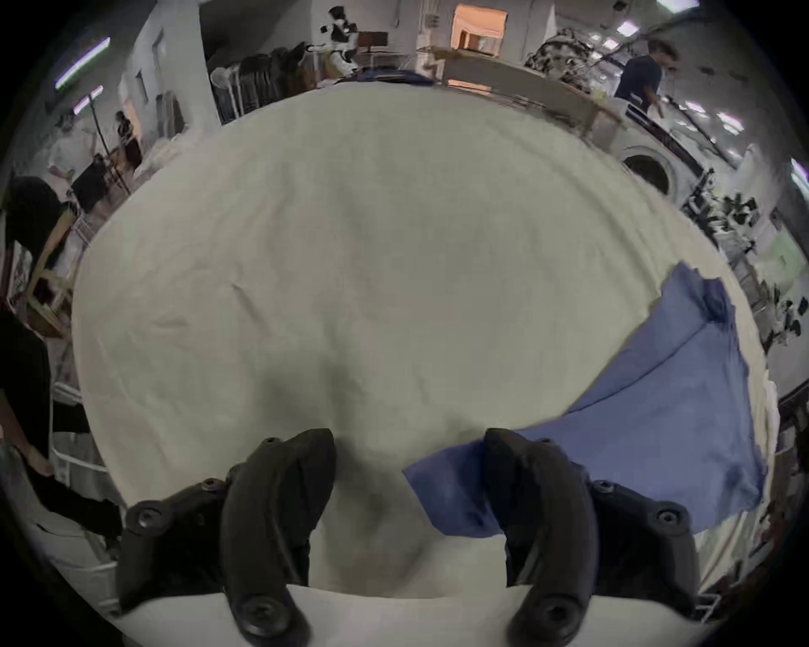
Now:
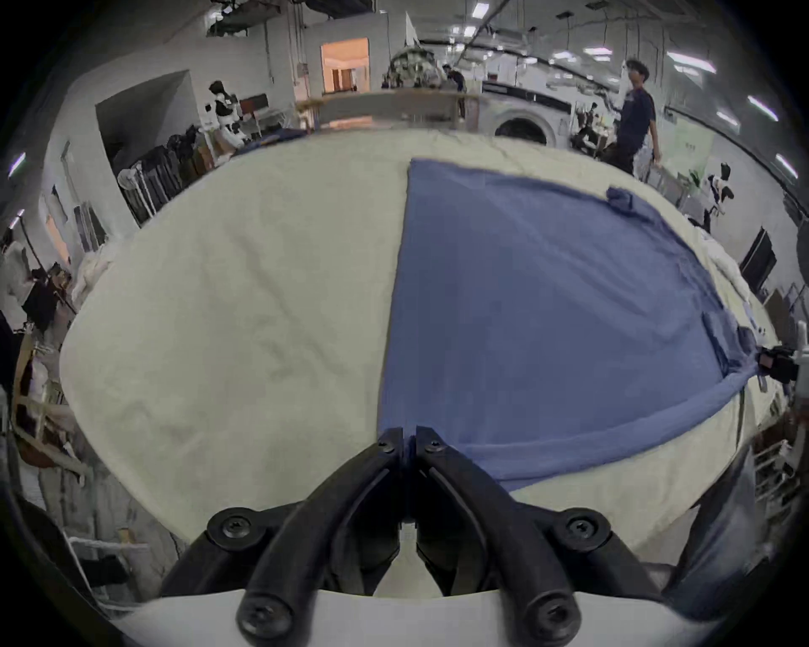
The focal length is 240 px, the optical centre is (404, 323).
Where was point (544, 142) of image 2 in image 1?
[666, 192]
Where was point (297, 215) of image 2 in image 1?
[437, 196]
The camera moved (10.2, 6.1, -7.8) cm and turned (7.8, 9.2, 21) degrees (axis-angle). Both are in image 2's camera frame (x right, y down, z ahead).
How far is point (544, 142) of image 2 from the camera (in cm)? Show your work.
Same point in image 1: (666, 192)
Lens distortion: too large to triangulate
Depth by eye ~ 104.8 cm
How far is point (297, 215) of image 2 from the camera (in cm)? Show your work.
Same point in image 1: (437, 196)
Lens distortion: too large to triangulate
Depth by eye ~ 27.2 cm
